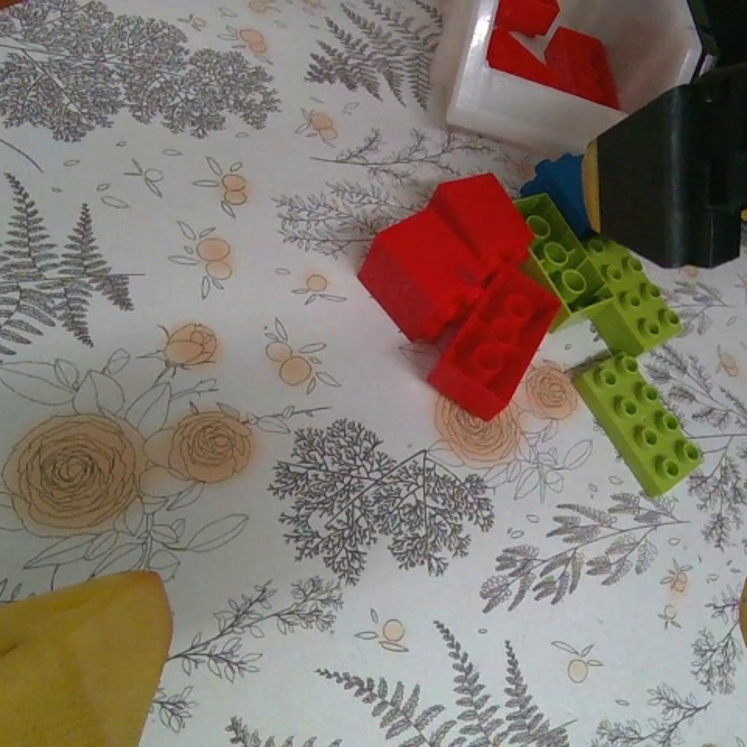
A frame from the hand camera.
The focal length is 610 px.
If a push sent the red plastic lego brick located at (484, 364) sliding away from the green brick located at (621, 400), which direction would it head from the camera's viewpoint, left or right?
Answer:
Left
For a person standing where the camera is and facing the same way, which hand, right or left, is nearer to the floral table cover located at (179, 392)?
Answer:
Left
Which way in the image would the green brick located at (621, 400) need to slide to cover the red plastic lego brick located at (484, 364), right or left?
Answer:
Left
